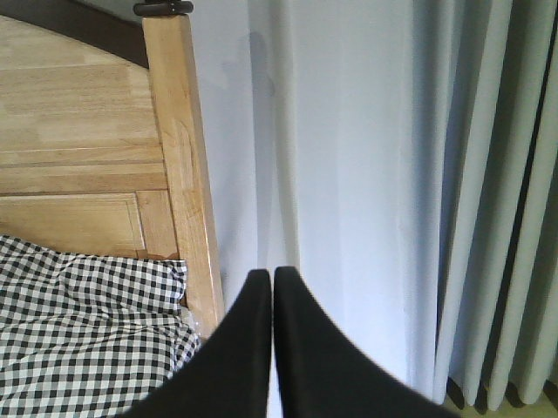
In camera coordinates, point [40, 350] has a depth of 66 centimeters.
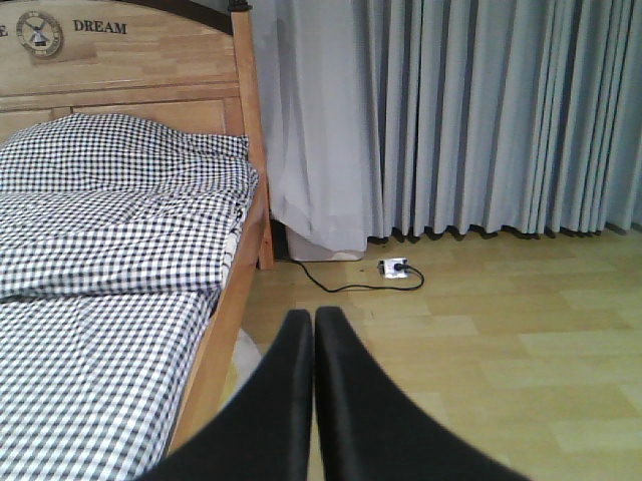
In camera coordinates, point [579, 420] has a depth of 130 centimeters.
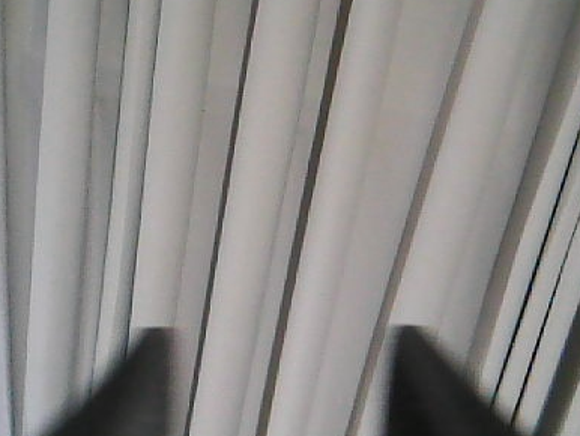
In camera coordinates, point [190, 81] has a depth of 88 centimeters.
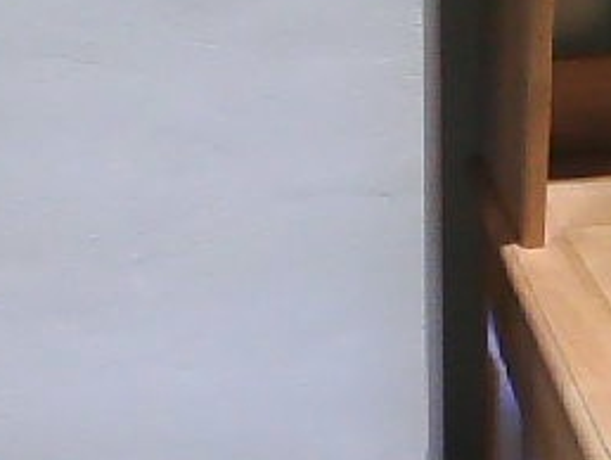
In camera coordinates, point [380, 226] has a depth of 80 centimeters.
